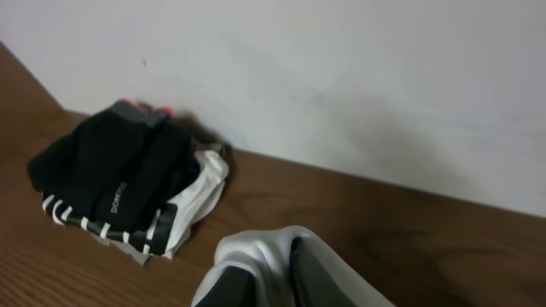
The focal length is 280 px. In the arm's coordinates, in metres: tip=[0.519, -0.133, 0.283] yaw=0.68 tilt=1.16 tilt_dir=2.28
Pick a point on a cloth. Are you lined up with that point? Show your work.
Cloth: pixel (254, 250)
Where the gripper would land if it went straight down: (272, 251)
Error right in the picture ≈ -0.004 m
Error up in the picture ≈ -0.005 m
Picture right, in the arm's axes = (cos(yaw), sin(yaw)) = (cos(0.68), sin(0.68)) = (0.778, 0.629)
Picture up, in the arm's axes = (-sin(yaw), cos(yaw)) = (-0.629, 0.778)
Move = error right * picture right + error up * picture up = -0.004 * (0.778, 0.629) + (-0.005) * (-0.629, 0.778) = (0.000, -0.006) m
Target = tip + move = (0.519, -0.133) + (0.000, -0.006) = (0.519, -0.139) m
Distance to move = sqrt(0.000^2 + (-0.006)^2) = 0.006 m
Lined up (within 0.02 m)? 0.006 < 0.02, so yes
